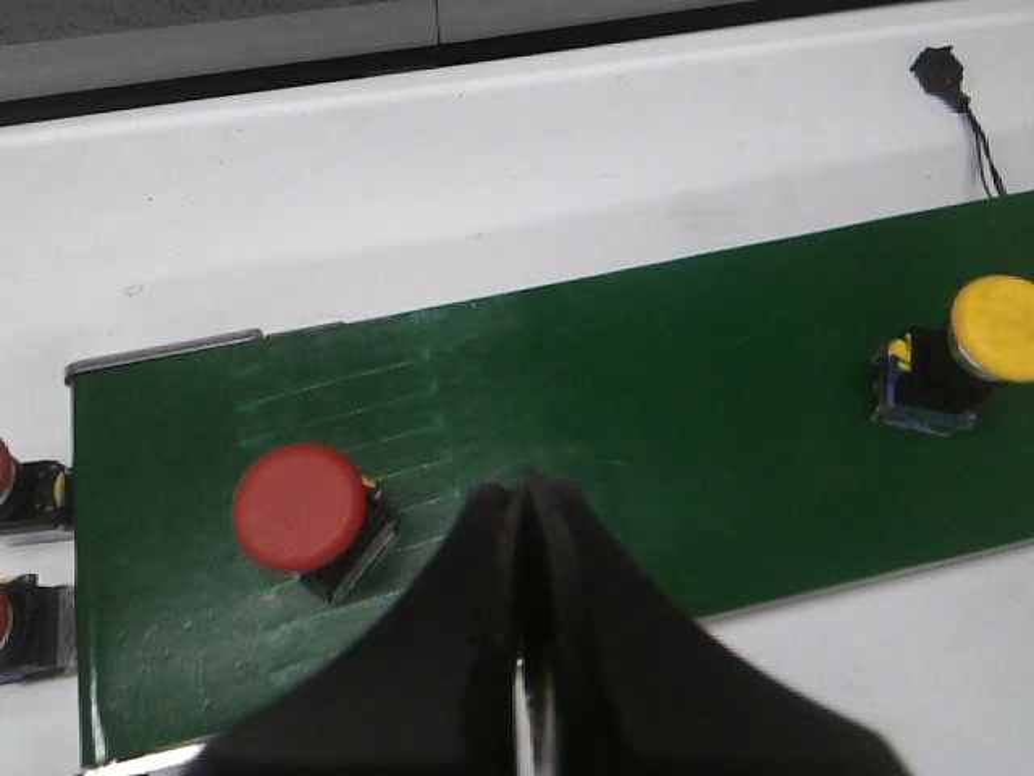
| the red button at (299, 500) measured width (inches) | 1.6 |
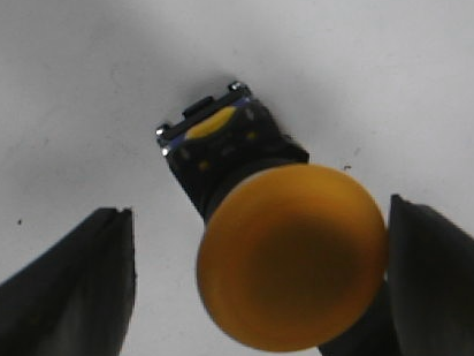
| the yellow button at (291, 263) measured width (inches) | 1.5 |
